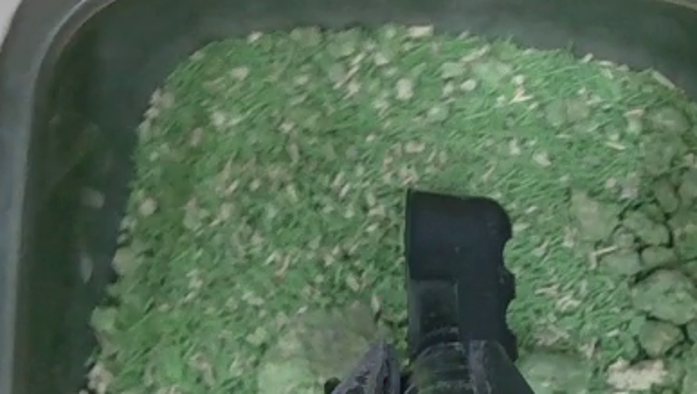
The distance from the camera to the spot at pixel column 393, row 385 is 12.1 centimeters.
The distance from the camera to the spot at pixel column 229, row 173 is 29.3 centimeters.
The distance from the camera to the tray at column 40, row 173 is 22.1 centimeters.
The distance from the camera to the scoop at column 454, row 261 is 18.3 centimeters.
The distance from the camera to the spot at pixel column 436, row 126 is 28.7 centimeters.
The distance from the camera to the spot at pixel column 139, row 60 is 29.3 centimeters.
